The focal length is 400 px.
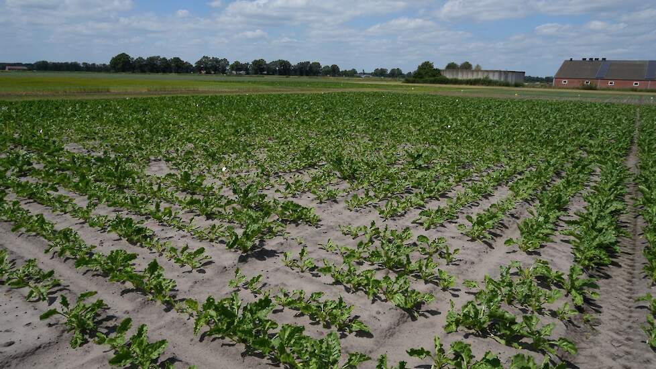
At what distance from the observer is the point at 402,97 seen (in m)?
43.1

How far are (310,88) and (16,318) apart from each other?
63.8m

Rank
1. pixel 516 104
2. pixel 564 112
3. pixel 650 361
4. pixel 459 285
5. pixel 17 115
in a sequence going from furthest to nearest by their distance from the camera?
pixel 516 104 → pixel 564 112 → pixel 17 115 → pixel 459 285 → pixel 650 361

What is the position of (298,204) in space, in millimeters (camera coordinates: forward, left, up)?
(7246, 535, -367)

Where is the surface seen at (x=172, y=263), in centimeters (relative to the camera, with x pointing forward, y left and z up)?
(559, 216, -109)

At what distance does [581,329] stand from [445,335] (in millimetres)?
1571

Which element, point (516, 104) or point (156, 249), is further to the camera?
point (516, 104)

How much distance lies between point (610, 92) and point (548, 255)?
294ft

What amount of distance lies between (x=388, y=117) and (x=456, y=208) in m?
15.6

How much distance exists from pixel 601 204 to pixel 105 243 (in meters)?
8.80

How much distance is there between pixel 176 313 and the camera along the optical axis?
446 centimetres

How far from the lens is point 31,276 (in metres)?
5.09

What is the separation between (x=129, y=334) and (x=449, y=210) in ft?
18.4

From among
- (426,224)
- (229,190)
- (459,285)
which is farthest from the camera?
(229,190)

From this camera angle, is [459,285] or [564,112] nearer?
[459,285]

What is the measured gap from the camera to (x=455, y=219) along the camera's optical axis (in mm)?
7457

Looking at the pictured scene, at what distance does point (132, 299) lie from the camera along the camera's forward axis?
15.4 feet

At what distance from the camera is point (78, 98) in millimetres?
34031

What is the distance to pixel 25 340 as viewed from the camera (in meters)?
3.99

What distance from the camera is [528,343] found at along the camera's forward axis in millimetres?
4082

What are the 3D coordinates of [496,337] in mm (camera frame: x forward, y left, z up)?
(4129, -1716, -1566)

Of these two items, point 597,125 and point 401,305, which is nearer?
point 401,305

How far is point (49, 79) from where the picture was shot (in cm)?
5922
